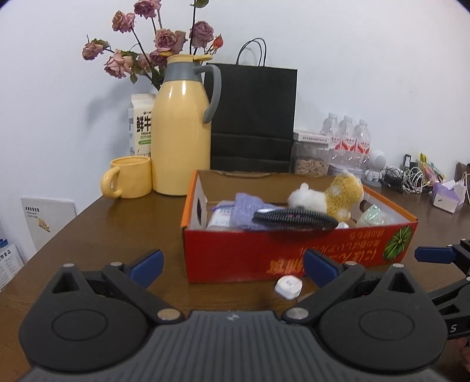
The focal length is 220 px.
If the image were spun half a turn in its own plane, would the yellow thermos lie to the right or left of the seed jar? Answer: Right
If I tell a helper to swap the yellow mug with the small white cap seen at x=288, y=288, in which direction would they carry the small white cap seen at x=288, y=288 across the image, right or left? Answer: Left
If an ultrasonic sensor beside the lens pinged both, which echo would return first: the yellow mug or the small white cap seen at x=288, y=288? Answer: The small white cap
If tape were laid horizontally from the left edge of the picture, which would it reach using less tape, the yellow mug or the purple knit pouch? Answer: The yellow mug
